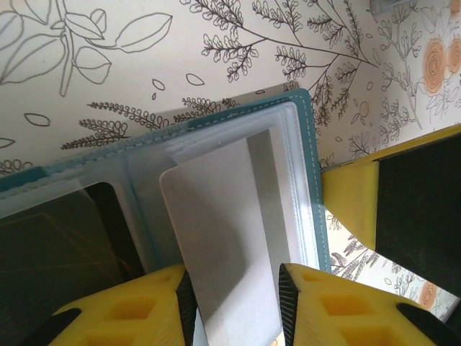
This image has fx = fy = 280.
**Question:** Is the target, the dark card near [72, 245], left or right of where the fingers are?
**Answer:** left

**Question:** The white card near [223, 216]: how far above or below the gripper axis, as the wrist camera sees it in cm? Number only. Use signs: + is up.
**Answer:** +1.5

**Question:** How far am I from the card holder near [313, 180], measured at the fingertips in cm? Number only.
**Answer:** 6.1

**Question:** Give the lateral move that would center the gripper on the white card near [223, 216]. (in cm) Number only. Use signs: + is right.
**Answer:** -0.5

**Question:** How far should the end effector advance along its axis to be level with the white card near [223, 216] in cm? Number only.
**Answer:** 1.3

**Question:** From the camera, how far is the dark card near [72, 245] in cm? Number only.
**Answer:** 7.7

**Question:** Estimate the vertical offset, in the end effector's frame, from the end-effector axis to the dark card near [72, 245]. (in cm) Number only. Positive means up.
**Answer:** +2.0

